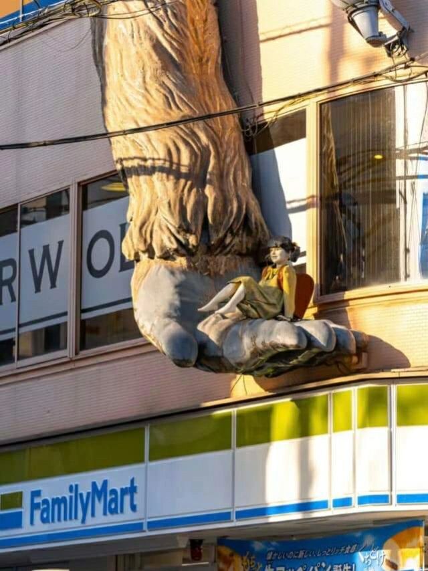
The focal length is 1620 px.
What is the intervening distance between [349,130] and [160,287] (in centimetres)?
253

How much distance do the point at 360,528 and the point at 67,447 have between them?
12.6 ft

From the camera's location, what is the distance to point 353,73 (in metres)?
16.5

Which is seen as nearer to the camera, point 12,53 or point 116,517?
point 116,517

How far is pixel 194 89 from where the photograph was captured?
1741cm

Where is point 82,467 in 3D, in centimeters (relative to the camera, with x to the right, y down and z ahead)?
(-146, 202, 1806)

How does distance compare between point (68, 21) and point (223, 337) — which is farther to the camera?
point (68, 21)

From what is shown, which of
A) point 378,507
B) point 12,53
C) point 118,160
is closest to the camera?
point 378,507

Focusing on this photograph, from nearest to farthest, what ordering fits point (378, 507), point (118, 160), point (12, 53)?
point (378, 507)
point (118, 160)
point (12, 53)

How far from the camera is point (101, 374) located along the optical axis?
18719 mm

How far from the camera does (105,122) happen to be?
58.6ft

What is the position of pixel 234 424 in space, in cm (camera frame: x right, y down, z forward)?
(21, 141, 1641)

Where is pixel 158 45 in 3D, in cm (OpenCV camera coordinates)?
(-60, -259, 1748)

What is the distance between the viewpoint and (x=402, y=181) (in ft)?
53.0

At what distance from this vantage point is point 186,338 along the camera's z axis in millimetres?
16109

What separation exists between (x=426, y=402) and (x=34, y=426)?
604cm

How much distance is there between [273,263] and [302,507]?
251 centimetres

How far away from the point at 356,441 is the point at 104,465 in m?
3.69

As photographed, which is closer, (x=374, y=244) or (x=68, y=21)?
(x=374, y=244)

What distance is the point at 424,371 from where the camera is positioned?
15.0 meters

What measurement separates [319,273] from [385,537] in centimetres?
272

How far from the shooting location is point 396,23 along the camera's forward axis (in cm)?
1600

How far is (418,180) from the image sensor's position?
52.6 feet
